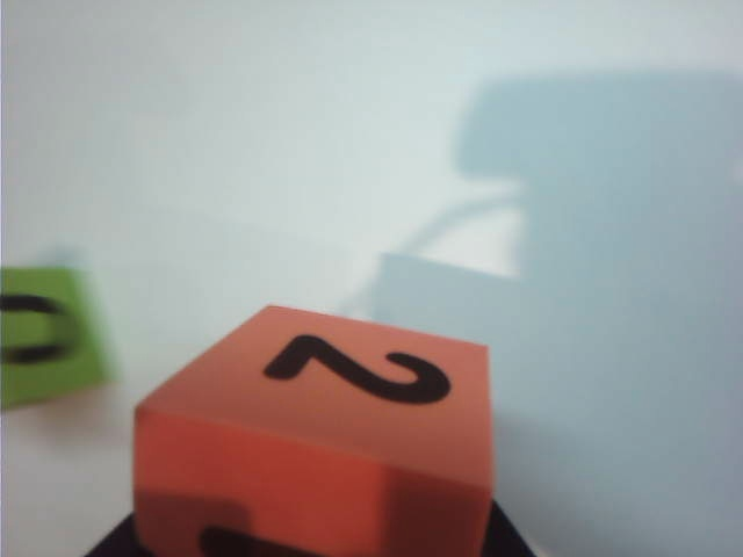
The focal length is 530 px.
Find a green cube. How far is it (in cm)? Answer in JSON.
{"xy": [52, 356], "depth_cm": 20.8}
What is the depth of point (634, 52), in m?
0.152
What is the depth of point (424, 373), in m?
0.090
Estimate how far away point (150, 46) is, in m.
0.210
